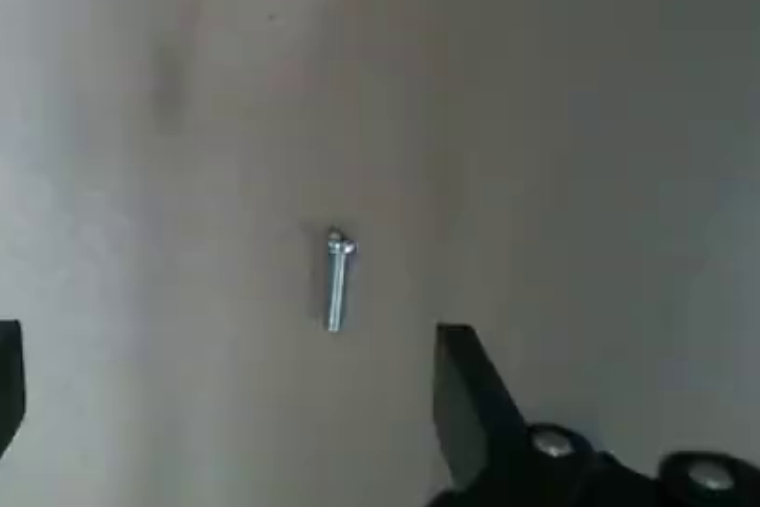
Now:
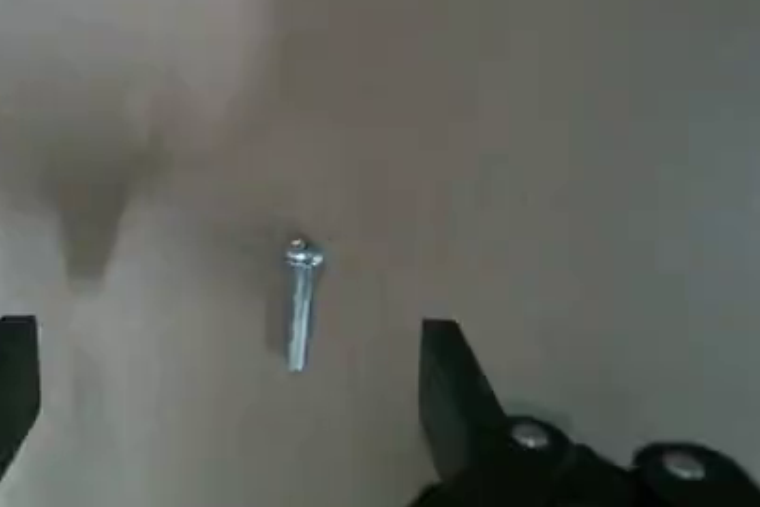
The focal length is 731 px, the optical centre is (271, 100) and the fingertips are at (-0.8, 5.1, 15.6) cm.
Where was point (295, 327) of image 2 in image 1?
[333, 297]
